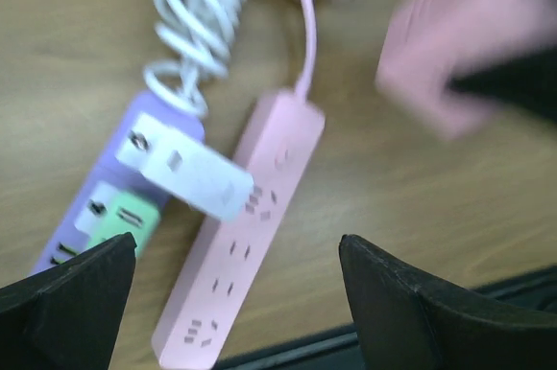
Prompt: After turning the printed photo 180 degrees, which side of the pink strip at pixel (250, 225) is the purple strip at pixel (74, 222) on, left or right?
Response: right

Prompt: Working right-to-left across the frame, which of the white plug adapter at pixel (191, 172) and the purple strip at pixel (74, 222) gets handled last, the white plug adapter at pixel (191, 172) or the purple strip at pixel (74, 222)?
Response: the purple strip

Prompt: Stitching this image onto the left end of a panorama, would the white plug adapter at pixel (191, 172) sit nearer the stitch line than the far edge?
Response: no

